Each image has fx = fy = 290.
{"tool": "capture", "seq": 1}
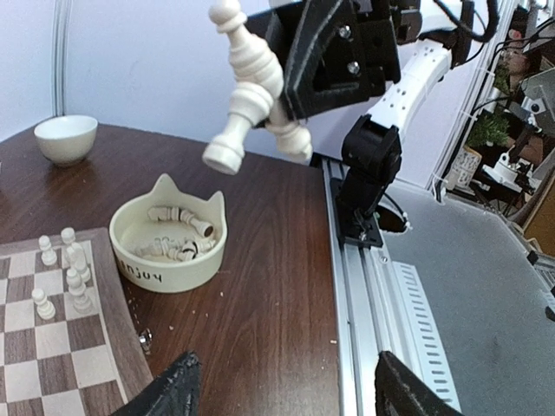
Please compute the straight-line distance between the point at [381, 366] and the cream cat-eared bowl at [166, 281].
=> 21.9cm
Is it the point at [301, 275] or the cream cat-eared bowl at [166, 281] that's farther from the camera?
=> the point at [301, 275]
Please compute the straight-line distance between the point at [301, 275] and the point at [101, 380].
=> 23.6cm
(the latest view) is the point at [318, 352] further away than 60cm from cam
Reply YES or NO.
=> NO
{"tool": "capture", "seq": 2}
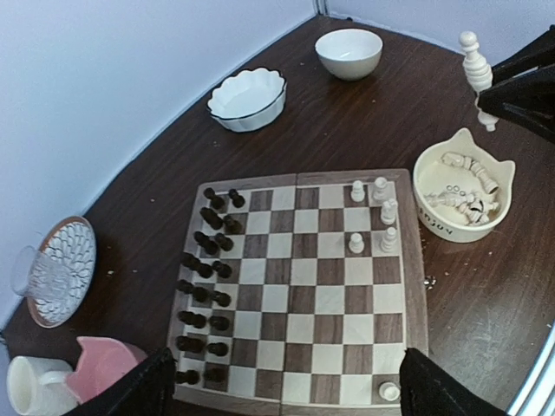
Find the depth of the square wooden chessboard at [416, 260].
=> 28.7cm
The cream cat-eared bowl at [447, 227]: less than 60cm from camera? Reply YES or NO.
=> YES
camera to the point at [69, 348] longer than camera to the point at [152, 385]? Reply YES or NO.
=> YES
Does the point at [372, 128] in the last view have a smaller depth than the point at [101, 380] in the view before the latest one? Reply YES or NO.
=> NO
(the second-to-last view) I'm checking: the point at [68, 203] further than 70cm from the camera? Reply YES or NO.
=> NO
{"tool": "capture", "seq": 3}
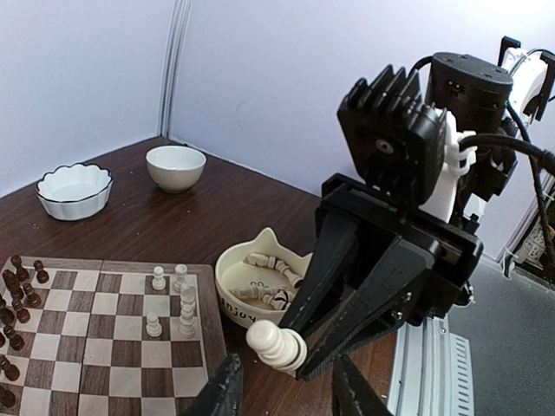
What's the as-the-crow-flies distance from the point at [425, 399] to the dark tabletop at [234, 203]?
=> 45.4cm
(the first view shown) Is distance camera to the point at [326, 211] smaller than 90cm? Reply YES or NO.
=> YES
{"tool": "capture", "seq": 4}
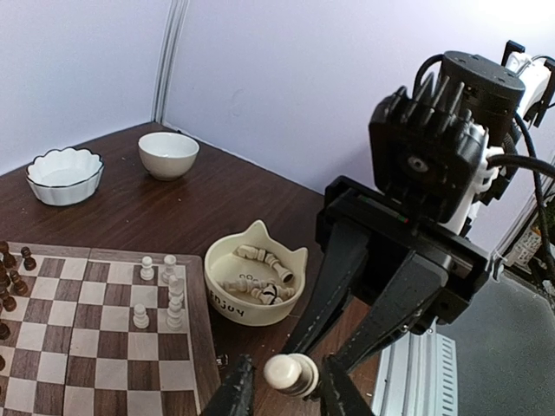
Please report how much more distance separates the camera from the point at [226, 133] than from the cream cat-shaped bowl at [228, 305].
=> 44.1cm
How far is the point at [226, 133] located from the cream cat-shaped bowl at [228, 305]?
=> 55.5cm
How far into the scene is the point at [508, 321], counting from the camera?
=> 45.3cm
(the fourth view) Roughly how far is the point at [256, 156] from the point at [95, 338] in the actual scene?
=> 60.3cm
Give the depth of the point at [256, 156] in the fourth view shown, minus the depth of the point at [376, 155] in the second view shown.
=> 35.7cm
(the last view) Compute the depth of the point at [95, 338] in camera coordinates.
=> 22.1cm
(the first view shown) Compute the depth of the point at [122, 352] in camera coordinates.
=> 17.8cm
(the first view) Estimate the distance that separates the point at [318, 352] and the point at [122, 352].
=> 16.9cm
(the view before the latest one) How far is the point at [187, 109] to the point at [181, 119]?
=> 4.5cm
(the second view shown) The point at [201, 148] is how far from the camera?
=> 48.3cm
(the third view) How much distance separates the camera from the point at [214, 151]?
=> 80.6cm
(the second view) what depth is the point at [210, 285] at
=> 32.9cm
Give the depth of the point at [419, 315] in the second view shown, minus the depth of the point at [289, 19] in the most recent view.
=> -30.8cm
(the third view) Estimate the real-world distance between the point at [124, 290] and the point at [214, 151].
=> 58.2cm
